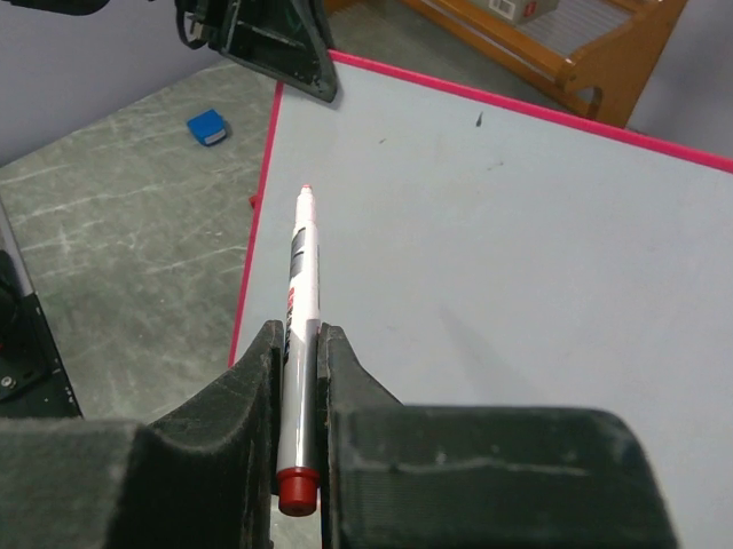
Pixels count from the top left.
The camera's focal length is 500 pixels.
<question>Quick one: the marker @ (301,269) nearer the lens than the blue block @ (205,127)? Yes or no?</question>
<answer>yes</answer>
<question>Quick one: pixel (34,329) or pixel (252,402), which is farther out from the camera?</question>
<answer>The farther one is pixel (34,329).</answer>
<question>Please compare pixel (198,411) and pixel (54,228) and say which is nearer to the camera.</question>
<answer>Closer: pixel (198,411)</answer>
